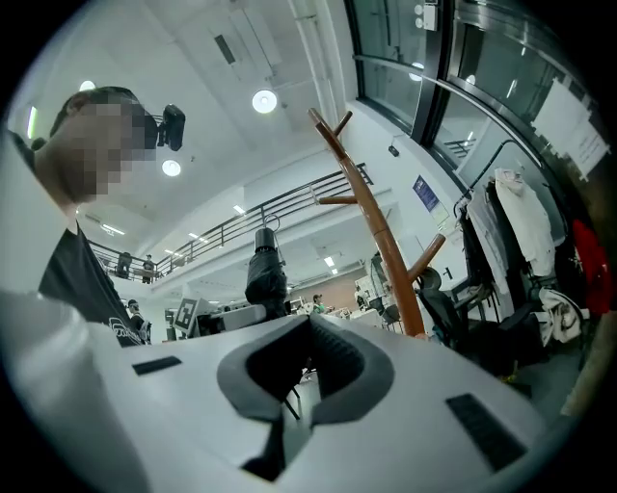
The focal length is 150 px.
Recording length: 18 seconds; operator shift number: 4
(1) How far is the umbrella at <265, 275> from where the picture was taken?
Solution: Around 0.22 metres
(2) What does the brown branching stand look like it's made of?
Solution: Wood.
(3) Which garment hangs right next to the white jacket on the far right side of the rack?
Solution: A red one.
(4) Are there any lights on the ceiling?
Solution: Yes, several.
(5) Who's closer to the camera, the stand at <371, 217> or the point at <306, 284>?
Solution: The stand at <371, 217>
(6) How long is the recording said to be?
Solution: The recording is 18 seconds long.
